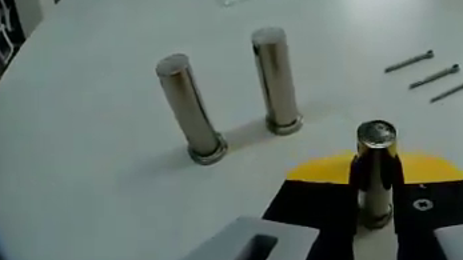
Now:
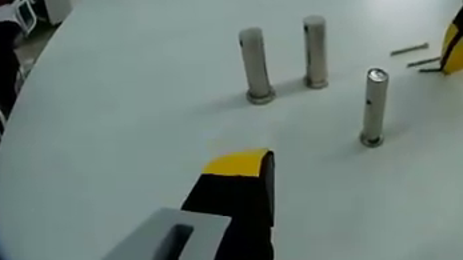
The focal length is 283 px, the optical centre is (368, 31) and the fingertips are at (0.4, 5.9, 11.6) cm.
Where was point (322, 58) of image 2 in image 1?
[284, 88]
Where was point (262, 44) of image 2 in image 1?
[190, 78]
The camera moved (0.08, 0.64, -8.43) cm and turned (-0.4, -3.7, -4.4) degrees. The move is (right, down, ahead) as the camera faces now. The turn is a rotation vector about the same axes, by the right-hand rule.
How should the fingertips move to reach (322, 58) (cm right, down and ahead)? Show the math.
Same point in image 1: (284, 88)
Lens distortion: too large to triangulate
Depth by eye ≈ 24.9 cm
Right of the camera = (x - centre x) × depth / focal length = (322 - 368) × 24.9 / 283 = -4.0 cm
Down from the camera = (y - centre y) × depth / focal length = (58 - 31) × 24.9 / 283 = 2.4 cm
Offset = (right, down, depth) - fingertips = (-4.0, 2.4, 24.9) - (0.4, 5.9, 11.6) = (-4.4, -3.5, 13.3) cm
Would closing now pinch that exact spot? no
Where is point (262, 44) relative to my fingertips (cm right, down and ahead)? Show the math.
Same point in image 1: (190, 78)
Lens distortion: too large to triangulate
Depth by eye ≈ 21.6 cm
Right of the camera ≈ -8.5 cm
Down from the camera ≈ 1.1 cm
Offset = (right, down, depth) - fingertips = (-8.5, 1.1, 21.6) - (0.4, 5.9, 11.6) = (-8.9, -4.8, 10.0) cm
Would closing now pinch that exact spot? no
